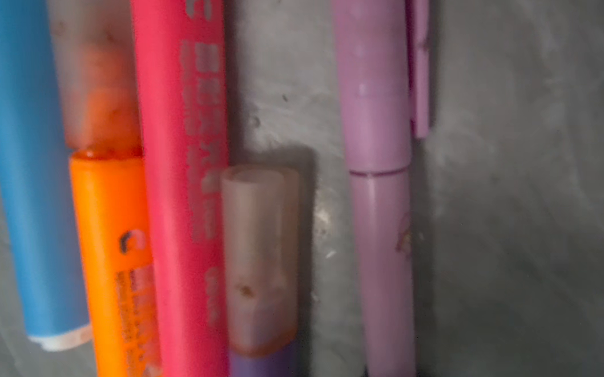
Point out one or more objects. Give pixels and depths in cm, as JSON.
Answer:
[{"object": "lilac pen", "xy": [377, 266], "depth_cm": 7.4}, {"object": "pink highlighter", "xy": [175, 148], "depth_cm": 7.8}]

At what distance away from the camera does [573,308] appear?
0.245 feet

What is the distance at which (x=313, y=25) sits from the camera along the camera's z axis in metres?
0.077

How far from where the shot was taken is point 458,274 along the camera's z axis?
81 mm

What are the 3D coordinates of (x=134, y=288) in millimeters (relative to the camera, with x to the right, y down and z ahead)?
(-34, 20, 93)

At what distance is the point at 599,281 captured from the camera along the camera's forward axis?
0.071 m

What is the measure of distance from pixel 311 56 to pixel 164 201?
3.9 centimetres

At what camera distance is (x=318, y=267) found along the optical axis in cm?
9.1

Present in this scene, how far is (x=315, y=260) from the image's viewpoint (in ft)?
0.298

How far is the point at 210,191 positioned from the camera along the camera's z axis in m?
0.081

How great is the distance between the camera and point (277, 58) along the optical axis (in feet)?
0.267

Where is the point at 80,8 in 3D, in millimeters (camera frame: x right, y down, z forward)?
(-37, -30, 78)

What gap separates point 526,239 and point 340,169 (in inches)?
1.67

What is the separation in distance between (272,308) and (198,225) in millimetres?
22
